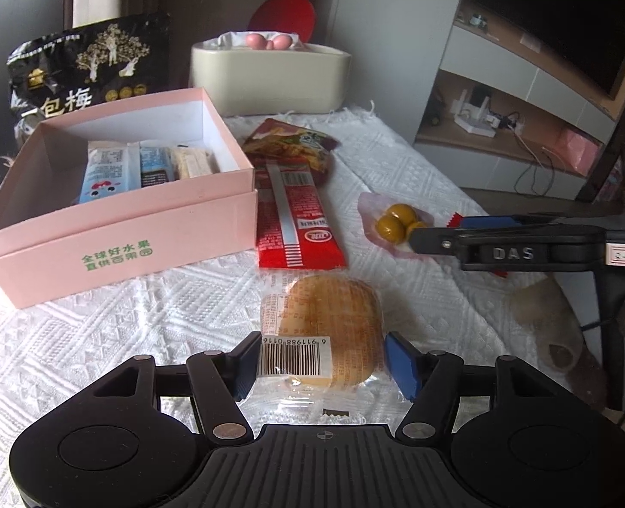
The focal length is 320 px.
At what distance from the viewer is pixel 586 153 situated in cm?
153.6

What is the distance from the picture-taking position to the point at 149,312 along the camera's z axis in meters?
0.185

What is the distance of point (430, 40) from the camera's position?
2.972ft

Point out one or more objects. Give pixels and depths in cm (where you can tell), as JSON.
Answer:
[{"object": "black bag", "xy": [86, 67], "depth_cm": 28.0}, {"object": "reddish-brown snack bag", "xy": [293, 148], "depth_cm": 33.2}, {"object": "open pink box", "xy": [120, 217], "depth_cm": 16.7}, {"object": "slipper", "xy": [550, 320]}, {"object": "cream container", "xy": [271, 80], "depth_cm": 39.5}, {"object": "clear wrapper", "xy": [335, 311]}]

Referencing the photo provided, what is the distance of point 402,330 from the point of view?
205mm

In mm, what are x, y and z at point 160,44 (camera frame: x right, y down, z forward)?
(-197, -269, 313)

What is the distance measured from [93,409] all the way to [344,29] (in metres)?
1.112

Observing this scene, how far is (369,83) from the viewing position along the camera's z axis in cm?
101.0

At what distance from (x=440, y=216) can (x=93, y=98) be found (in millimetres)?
443

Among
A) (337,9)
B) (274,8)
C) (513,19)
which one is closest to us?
(274,8)

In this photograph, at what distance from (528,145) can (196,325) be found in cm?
208.7

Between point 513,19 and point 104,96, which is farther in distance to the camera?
point 513,19

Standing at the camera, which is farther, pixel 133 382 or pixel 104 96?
pixel 104 96

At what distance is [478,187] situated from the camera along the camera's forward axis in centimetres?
151.3

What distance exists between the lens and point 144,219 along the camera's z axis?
175 mm

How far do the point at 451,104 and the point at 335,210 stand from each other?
5.104 feet

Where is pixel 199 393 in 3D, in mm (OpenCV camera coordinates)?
(-30, 36, 75)

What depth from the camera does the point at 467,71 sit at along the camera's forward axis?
3.385ft
